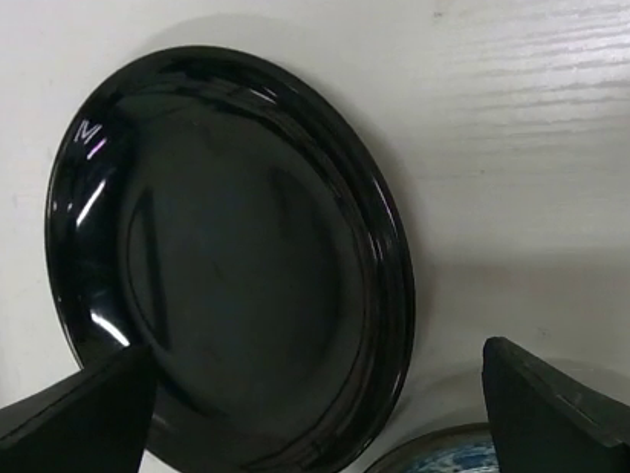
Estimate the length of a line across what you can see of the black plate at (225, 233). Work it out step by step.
Actual size ≈ 14.8 cm
Edges: (95, 93), (370, 440)
Size in the image = sqrt((370 - 95)^2 + (440 - 93)^2) = 443 px
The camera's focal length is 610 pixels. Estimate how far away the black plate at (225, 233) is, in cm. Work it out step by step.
Distance = focal length * actual size / size in the image = 610 * 14.8 / 443 = 20.4 cm
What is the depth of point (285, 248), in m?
0.198
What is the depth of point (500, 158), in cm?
16.5
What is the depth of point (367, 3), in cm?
17.2
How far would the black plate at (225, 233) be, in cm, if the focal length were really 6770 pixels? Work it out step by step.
Distance = focal length * actual size / size in the image = 6770 * 14.8 / 443 = 226.2 cm
